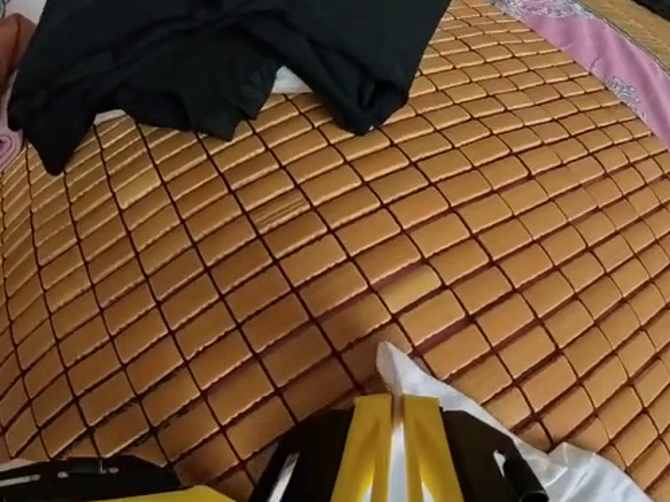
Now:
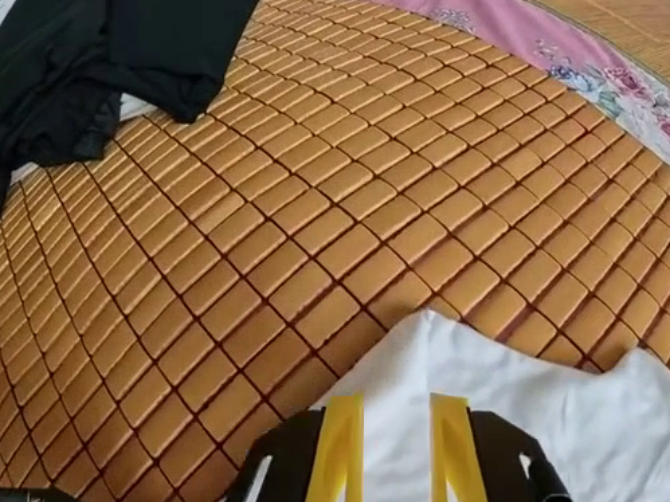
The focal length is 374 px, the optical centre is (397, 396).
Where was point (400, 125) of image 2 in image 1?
[596, 233]
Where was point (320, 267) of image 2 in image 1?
[523, 396]
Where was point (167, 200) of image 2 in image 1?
[336, 242]
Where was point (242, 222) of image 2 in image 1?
[440, 311]
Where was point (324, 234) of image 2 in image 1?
[529, 356]
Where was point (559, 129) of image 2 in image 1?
out of view
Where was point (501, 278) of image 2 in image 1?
[659, 434]
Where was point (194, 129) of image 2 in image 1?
[364, 146]
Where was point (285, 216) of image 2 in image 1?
[489, 321]
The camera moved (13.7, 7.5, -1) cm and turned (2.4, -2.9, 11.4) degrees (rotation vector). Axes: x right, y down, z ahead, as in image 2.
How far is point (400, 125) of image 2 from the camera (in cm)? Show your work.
In image 1: (596, 233)
Lens distortion: too large to triangulate
Estimated depth ≈ 26.0 cm
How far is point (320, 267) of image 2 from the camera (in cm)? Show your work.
In image 1: (523, 396)
Lens distortion: small
With the camera's turn undone = (523, 396) rotated by (-2.4, 2.9, -11.4) degrees = (543, 384)
Shift in x = 543 - 320 = 223 px
Pixels from centre = 543 - 397 = 146 px
Depth = (focal length * move right - pixels from centre * move ahead) / shift = (374 * 13.7 - 146 * (-1)) / 223 = (5123.8 - (-146)) / 223 = 5269.8 / 223 = 23.6 cm
